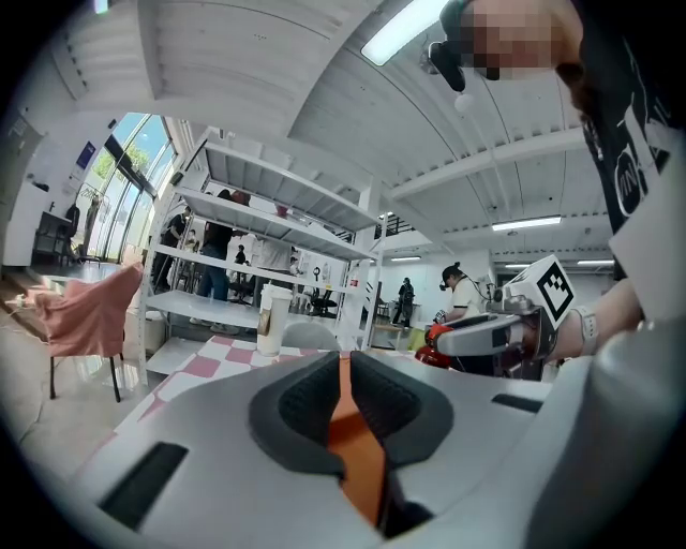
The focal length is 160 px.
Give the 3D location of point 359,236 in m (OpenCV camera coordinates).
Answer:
(0.218, -0.535, 2.249)

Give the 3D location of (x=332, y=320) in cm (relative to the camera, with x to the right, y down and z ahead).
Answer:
(-15.3, 62.0, 212.6)

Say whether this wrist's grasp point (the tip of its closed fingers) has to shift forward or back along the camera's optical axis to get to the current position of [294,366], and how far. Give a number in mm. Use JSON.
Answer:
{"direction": "back", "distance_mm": 38}

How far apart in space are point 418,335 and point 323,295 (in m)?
2.48

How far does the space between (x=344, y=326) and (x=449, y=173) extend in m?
2.43

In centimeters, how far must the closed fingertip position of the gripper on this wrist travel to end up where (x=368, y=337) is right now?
174.7

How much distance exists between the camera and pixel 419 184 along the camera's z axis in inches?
83.41

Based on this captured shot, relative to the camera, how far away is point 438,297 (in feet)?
15.14

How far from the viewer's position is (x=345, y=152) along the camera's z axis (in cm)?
199.1

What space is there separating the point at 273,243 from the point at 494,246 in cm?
521.4

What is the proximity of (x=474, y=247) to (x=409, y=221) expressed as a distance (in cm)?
254.1

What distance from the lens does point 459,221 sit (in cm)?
301.4

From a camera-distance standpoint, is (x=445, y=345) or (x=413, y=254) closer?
(x=445, y=345)

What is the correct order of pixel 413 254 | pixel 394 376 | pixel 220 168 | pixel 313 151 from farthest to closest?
pixel 413 254
pixel 313 151
pixel 220 168
pixel 394 376

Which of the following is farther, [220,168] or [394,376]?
[220,168]

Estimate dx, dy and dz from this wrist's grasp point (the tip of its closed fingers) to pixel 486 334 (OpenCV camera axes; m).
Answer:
(0.126, 0.003, 0.009)

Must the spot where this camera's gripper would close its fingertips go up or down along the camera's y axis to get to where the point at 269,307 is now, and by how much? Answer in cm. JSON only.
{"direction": "down", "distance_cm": 3.1}

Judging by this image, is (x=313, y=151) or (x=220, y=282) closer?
(x=220, y=282)

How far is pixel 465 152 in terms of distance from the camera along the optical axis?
57.25 inches

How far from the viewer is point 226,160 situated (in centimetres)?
100.8

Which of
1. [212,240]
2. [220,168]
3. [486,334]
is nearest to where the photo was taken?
[486,334]

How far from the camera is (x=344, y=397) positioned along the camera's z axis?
0.20 metres

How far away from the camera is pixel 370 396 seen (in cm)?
7.0

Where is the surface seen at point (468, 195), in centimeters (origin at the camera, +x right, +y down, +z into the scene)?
(209.5, -132.1, 216.7)

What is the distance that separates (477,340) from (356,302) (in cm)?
201.8

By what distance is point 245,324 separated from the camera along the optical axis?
1.03 metres

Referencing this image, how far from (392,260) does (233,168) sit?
18.320 ft
